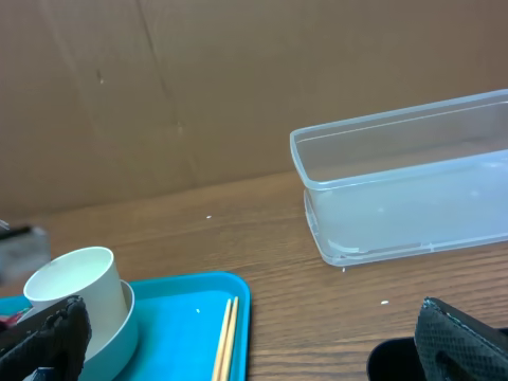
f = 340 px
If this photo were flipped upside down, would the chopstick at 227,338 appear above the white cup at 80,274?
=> yes
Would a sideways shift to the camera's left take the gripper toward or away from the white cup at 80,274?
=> toward
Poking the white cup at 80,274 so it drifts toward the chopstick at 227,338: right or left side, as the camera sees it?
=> left
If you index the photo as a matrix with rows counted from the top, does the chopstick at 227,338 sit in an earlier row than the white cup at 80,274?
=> no
